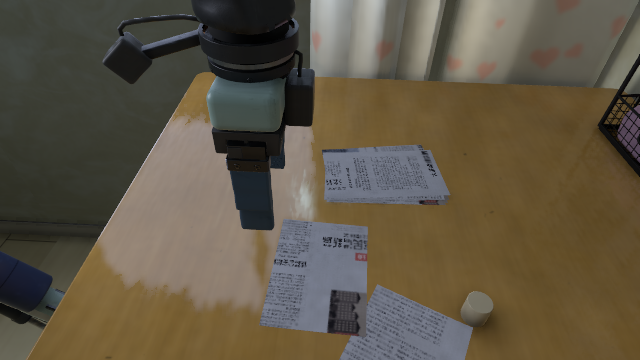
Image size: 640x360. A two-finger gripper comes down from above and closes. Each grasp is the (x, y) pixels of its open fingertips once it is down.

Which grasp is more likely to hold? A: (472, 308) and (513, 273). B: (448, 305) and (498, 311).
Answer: B

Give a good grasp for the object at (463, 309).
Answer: [[452, 299], [497, 326]]

